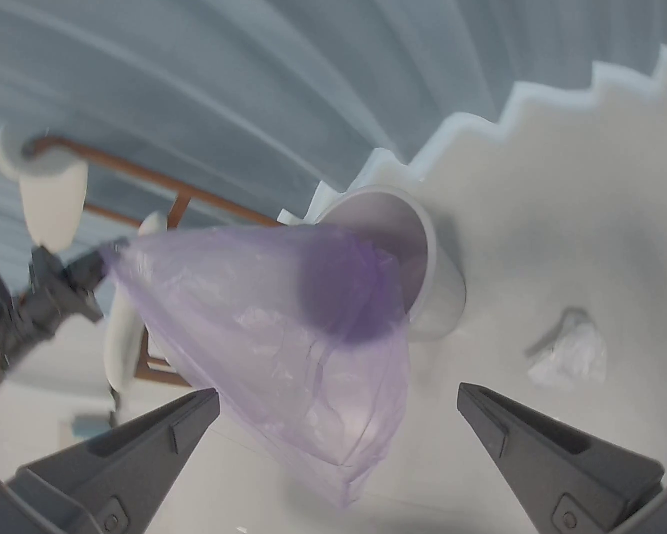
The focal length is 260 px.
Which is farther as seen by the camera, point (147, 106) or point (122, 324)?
point (147, 106)

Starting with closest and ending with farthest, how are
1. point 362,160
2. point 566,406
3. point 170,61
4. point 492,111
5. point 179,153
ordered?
point 566,406 < point 170,61 < point 492,111 < point 179,153 < point 362,160

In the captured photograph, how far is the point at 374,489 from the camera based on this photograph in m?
0.432

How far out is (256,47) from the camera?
0.389 meters

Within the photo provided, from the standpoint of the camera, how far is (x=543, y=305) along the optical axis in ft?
1.144

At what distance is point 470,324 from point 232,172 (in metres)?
0.638

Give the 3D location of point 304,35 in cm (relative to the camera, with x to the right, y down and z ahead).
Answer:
(-4.7, -34.7, 30.7)

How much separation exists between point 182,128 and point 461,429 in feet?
2.738

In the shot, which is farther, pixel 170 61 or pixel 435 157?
pixel 435 157

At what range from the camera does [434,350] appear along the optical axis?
18.00 inches

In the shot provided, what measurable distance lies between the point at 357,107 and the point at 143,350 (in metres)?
0.583

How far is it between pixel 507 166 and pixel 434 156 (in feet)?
0.598

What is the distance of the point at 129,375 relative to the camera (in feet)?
1.088

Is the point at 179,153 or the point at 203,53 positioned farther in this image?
the point at 179,153

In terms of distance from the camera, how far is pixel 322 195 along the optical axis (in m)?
0.799

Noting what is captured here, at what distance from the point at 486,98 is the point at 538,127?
0.136 m

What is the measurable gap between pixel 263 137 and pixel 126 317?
0.431 metres

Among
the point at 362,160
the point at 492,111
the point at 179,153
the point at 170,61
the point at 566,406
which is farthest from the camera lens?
the point at 362,160

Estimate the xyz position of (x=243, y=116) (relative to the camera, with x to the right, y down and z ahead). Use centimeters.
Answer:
(-18.0, -29.7, 45.6)

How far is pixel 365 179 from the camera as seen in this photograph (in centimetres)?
70.8

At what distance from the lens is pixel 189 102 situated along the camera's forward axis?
48.0 cm

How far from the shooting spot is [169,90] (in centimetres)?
44.4

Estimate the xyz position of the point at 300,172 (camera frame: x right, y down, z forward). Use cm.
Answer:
(-9.8, -27.4, 72.4)
